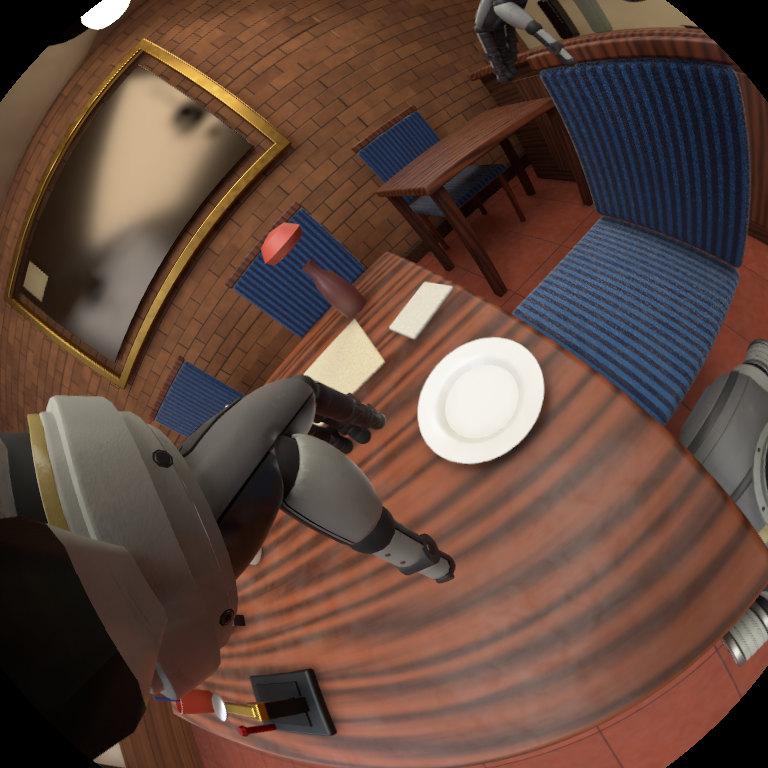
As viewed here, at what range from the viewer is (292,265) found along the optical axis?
4.602 feet

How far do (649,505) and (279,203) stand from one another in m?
2.239

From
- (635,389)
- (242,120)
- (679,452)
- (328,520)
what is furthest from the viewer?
(242,120)

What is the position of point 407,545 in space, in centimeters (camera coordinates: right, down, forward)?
(0.8, 5.8, 9.1)

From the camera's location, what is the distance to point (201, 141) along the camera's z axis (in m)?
1.113

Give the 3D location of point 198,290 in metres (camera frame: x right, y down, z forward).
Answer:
(-1.384, -0.698, 1.754)

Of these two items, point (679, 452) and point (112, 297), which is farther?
point (112, 297)

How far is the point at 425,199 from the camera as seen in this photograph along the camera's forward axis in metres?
1.671

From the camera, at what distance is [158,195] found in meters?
1.197

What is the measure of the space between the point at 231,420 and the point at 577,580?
1.022 ft

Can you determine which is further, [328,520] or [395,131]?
[395,131]

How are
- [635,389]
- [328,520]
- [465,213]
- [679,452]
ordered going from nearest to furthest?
[328,520], [679,452], [635,389], [465,213]

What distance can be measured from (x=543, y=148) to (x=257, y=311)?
2556 mm

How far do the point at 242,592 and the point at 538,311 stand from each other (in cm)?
105.2

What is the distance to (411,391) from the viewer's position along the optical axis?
1.512 ft

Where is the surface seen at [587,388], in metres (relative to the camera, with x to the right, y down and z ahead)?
(0.235, 0.005, 0.274)

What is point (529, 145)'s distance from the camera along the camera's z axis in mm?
1466

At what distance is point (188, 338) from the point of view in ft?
6.279

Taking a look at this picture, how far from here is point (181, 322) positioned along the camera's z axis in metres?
1.822

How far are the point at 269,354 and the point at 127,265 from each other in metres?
1.411

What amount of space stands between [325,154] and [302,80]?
654mm

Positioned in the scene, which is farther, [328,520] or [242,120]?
[242,120]

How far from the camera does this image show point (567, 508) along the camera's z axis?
232 mm
